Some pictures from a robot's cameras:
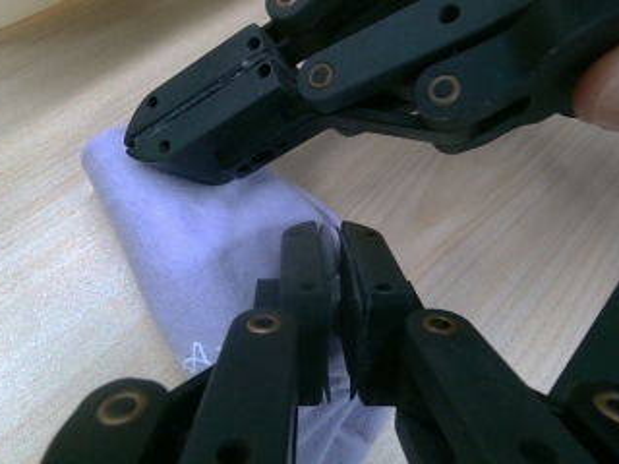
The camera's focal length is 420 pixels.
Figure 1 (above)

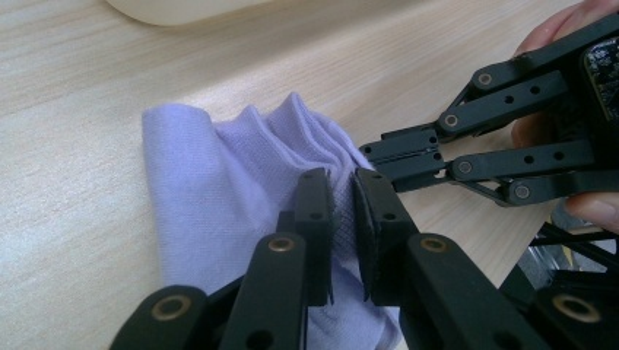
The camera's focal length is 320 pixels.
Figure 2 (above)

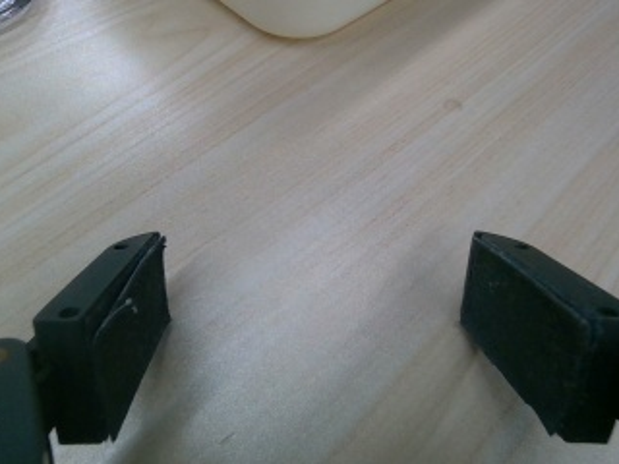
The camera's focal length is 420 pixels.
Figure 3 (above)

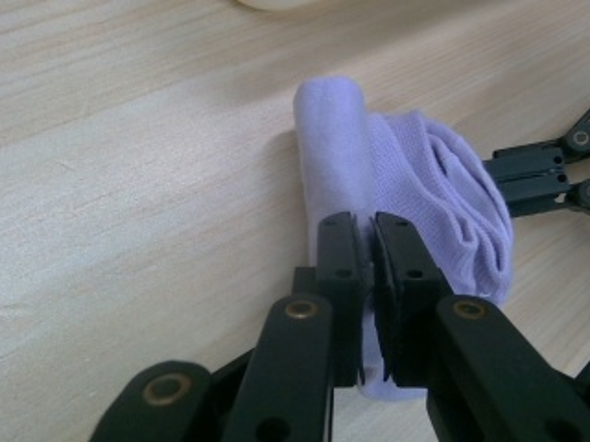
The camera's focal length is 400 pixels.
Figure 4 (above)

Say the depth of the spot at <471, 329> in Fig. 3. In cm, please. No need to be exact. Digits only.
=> 10
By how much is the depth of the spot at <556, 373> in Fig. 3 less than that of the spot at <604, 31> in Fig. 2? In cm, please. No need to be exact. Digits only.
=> 5
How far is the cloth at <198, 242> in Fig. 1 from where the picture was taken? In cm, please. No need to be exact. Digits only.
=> 8
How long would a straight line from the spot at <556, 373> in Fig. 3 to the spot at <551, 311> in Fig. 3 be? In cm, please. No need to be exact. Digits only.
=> 1
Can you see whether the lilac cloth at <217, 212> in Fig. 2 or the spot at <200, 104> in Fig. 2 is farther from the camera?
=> spot at <200, 104> in Fig. 2
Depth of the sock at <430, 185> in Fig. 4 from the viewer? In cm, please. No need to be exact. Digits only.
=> 12
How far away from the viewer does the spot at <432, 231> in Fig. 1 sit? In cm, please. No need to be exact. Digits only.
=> 15
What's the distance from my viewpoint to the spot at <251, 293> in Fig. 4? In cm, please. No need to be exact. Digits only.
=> 14
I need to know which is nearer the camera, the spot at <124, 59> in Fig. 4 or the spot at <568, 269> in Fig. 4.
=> spot at <124, 59> in Fig. 4
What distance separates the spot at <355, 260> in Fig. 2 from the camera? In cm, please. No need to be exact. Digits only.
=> 10
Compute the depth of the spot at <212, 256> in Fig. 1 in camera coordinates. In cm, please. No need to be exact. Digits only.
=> 8
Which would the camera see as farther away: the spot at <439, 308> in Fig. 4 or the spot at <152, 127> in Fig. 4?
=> spot at <152, 127> in Fig. 4
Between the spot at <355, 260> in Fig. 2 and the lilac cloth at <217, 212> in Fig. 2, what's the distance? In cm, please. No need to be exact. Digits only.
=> 5
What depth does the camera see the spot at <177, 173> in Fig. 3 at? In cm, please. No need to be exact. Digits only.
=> 12
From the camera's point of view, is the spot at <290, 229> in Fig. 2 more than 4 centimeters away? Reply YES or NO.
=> YES
